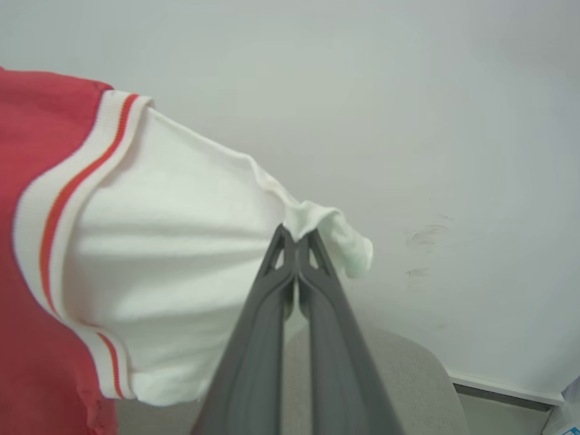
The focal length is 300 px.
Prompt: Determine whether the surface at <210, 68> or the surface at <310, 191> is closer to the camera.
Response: The surface at <210, 68>

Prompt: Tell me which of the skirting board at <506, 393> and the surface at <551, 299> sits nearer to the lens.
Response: The surface at <551, 299>

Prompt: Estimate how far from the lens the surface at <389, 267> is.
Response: Around 25.6 inches

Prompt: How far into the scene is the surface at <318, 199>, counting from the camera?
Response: Around 23.2 inches

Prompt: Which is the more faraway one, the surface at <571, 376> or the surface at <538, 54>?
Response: The surface at <571, 376>

